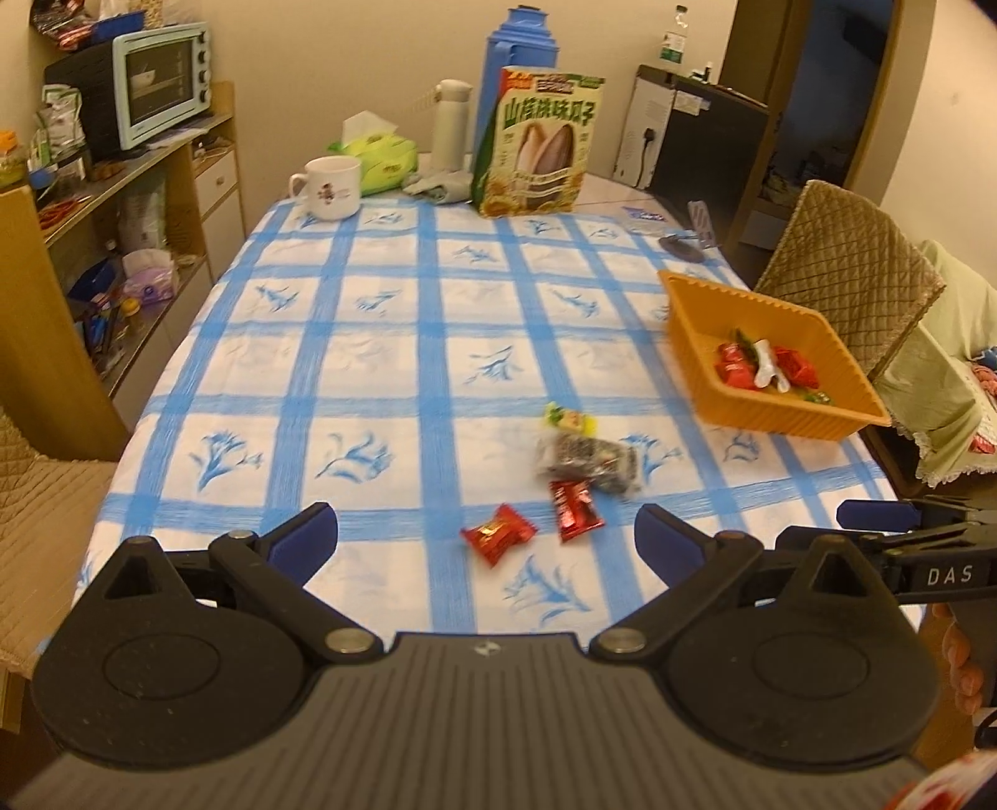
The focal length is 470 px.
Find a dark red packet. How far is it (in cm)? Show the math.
Position in the image: (576, 510)
Opposite edges: (555, 513), (591, 497)
Span in pixels = sqrt((591 - 555)^2 + (513 - 497)^2) = 39 px
Real span: about 2.9 cm
Depth = focal length * real span / span in pixels = 470 * 2.9 / 39 = 34.9 cm
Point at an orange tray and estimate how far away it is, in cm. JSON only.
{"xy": [704, 292], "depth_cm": 51.4}
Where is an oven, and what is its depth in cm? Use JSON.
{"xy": [162, 81], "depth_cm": 79.1}
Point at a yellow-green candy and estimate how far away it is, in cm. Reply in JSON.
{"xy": [571, 419], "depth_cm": 39.0}
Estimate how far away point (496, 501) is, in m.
0.337
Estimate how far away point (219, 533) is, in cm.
28.2
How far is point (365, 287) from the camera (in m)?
0.514
